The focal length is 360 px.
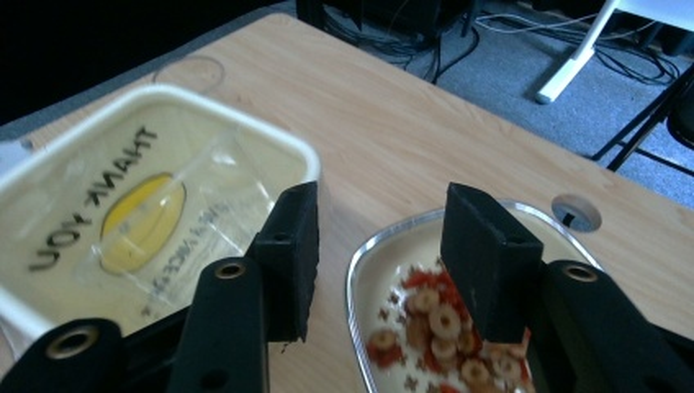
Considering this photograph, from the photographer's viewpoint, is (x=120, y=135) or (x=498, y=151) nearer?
(x=120, y=135)

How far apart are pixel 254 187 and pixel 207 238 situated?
0.084m

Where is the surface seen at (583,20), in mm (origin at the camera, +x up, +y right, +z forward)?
(838, 1132, 1685)

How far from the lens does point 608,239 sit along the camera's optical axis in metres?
0.353

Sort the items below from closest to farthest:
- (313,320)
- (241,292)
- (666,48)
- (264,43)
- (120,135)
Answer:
(241,292) < (120,135) < (313,320) < (264,43) < (666,48)

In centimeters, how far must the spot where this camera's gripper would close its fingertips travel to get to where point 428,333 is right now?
10.3

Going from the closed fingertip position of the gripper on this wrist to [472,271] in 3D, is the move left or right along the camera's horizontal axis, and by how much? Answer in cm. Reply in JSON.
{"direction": "right", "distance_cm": 2.1}

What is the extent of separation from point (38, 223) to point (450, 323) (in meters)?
0.254

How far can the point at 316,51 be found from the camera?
0.546m

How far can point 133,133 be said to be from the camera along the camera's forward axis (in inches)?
10.12

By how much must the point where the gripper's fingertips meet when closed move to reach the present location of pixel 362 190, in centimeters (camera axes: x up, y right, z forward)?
(1.2, 0.9, 27.4)

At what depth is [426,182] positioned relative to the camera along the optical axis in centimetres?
39.4

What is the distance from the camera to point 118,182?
0.265 m

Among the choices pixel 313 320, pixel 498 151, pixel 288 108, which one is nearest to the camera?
pixel 313 320

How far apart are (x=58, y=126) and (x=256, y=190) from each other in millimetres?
317

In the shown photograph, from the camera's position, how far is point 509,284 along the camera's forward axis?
7.3 cm

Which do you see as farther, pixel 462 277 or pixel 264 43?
pixel 264 43

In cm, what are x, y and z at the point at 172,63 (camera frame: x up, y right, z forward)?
(19.8, -25.8, 52.6)

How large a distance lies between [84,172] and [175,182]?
75 mm

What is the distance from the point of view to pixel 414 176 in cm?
40.0

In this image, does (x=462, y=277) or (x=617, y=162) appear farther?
(x=617, y=162)

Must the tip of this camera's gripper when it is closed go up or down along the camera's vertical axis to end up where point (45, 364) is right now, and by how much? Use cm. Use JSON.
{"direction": "down", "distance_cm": 1.7}

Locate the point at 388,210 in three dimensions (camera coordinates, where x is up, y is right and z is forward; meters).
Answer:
(-0.015, 0.044, 0.371)

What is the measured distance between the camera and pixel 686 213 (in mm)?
373

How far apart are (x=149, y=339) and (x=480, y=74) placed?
1682mm

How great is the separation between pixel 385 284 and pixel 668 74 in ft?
6.517

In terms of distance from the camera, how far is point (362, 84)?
19.61 inches
